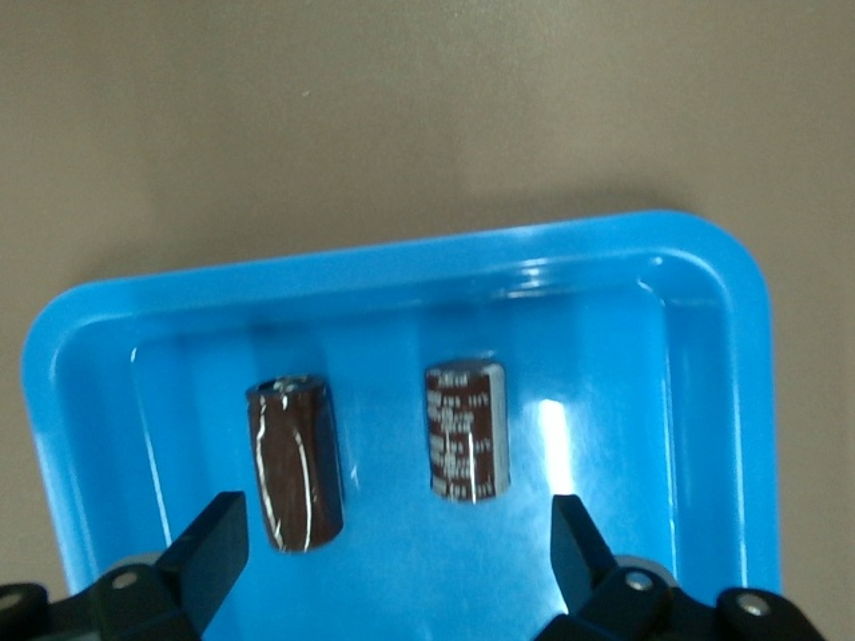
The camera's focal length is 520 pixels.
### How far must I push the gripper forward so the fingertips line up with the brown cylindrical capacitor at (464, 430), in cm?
1.9 cm

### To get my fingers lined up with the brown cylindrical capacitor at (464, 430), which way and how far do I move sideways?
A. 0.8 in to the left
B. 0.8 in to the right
B.

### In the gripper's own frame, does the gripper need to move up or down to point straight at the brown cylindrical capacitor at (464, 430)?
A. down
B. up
B.

